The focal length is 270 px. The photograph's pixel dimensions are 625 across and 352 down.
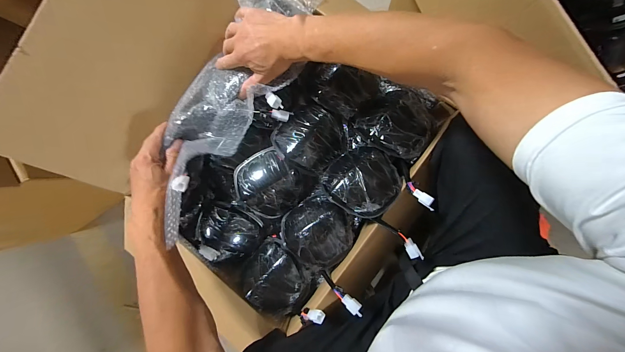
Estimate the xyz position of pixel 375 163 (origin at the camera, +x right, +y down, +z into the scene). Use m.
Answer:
(0.106, -0.021, 0.448)

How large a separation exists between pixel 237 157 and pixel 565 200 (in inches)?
18.43

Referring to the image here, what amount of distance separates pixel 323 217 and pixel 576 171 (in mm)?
338

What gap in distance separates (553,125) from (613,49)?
740mm

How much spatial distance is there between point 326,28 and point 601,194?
0.314m

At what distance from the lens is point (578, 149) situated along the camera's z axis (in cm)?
18.9

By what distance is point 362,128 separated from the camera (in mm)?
487

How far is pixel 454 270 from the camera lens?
0.382 m

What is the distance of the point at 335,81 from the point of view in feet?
1.504

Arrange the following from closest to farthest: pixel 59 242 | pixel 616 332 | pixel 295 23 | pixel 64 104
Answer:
1. pixel 616 332
2. pixel 295 23
3. pixel 64 104
4. pixel 59 242

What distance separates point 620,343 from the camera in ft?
0.534

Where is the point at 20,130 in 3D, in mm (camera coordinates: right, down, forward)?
(-446, -69, 406)

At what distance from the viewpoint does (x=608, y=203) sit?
0.571 feet

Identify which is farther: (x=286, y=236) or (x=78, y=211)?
(x=78, y=211)

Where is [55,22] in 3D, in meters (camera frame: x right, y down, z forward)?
(-0.365, -0.217, 0.378)

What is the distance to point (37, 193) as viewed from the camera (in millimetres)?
1103

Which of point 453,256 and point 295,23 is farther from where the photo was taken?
point 453,256

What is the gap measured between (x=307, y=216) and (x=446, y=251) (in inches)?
10.47

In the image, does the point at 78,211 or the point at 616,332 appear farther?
the point at 78,211

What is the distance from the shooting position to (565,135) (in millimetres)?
194

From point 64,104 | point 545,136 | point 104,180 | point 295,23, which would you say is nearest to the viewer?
point 545,136

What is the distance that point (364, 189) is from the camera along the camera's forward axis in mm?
433
